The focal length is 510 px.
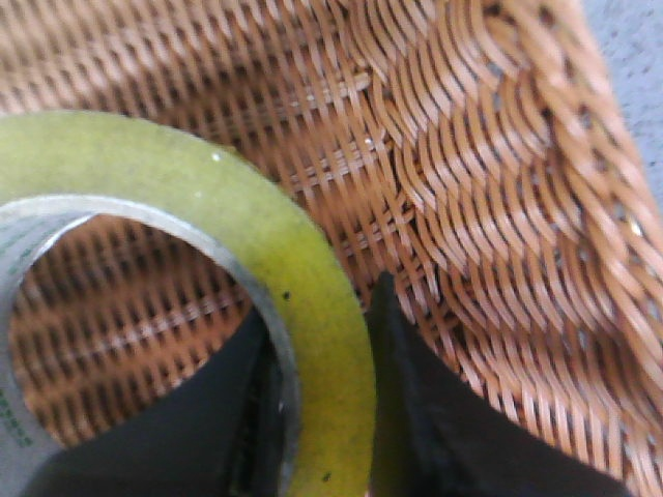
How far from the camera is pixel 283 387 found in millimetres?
100

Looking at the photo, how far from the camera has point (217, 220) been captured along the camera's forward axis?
95mm

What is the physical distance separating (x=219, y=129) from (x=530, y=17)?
0.095m

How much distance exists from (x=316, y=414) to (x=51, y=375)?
0.108m

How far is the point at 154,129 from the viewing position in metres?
0.094

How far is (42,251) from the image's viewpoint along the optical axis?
0.466 feet

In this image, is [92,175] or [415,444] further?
[92,175]

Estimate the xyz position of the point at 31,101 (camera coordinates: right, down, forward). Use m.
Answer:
(-0.095, -0.039, 0.162)

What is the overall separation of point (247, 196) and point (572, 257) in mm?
76

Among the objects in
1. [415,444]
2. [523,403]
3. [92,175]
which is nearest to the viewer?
[415,444]

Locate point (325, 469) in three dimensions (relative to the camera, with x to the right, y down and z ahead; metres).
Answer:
(-0.001, 0.048, 0.101)

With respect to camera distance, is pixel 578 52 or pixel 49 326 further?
pixel 49 326

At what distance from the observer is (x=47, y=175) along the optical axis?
92 millimetres

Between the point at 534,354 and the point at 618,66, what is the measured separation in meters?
0.103

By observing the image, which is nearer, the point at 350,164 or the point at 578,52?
the point at 578,52

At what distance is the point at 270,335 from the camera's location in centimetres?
9.9

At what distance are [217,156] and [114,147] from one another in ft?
0.059

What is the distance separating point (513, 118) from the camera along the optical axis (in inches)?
4.62

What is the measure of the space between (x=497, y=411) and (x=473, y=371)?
86mm

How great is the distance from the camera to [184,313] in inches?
6.41

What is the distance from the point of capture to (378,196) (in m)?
0.160

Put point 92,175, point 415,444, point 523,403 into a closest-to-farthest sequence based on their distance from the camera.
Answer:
1. point 415,444
2. point 92,175
3. point 523,403

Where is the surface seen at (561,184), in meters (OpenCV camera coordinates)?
(0.051, -0.009, 0.113)
